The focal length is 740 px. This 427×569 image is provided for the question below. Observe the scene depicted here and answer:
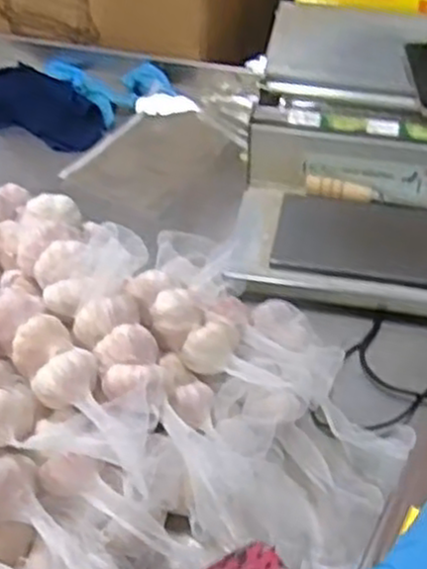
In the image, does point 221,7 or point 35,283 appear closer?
point 35,283

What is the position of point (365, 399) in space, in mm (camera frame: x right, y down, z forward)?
(171, 130, 819)

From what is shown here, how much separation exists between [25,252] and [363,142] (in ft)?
1.450

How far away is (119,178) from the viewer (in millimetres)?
1128

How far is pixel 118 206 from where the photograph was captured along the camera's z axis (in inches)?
42.89

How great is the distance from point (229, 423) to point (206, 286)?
0.157 meters

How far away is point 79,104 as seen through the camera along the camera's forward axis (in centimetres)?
119.9

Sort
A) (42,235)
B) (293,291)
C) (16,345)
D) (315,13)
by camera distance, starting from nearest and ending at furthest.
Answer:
(16,345) → (42,235) → (293,291) → (315,13)

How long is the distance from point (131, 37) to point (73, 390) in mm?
812

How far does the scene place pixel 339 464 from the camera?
74.7 cm

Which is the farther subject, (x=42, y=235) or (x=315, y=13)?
(x=315, y=13)

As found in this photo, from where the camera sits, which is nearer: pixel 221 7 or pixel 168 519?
pixel 168 519

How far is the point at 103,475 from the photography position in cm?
67.9

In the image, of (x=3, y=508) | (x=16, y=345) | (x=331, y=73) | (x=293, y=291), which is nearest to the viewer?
(x=3, y=508)

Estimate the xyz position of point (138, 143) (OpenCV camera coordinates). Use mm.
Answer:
(-110, -204, 1187)

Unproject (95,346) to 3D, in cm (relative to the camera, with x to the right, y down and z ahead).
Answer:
(-10.9, 6.0, 70.5)

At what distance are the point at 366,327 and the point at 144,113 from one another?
0.536 meters

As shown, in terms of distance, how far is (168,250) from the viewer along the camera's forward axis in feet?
2.705

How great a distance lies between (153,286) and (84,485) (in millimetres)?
218

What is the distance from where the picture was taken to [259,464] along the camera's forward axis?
2.185 ft

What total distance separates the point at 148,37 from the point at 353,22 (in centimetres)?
35.3

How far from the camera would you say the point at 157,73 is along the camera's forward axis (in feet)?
4.127

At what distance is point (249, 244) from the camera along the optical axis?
3.099 feet
